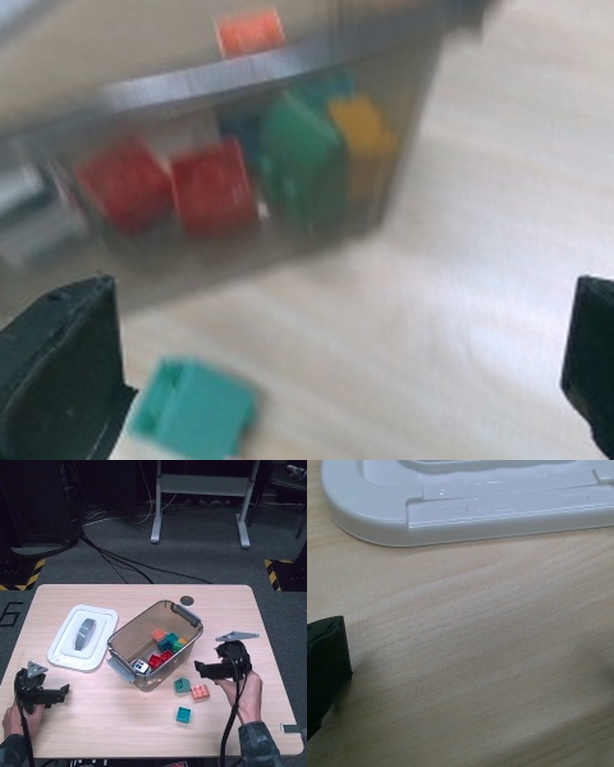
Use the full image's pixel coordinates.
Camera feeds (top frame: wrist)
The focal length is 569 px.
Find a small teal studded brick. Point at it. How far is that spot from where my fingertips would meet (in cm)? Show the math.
Where the fingertips would meet: at (338, 309), depth ≈ 11.2 cm
Small teal studded brick: at (194, 411), depth ≈ 19.6 cm
Ahead = object depth - fingertip depth = 19.6 - 11.2 = 8.4 cm
Right of the fingertips ≈ -4.3 cm
Down from the fingertips ≈ 4.1 cm
Distance = sqrt(ahead^2 + right^2 + down^2) = sqrt(8.4^2 + (-4.3)^2 + 4.1^2) = 10.3 cm
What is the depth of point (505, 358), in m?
0.221
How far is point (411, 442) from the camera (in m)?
0.210
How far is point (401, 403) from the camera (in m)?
0.217
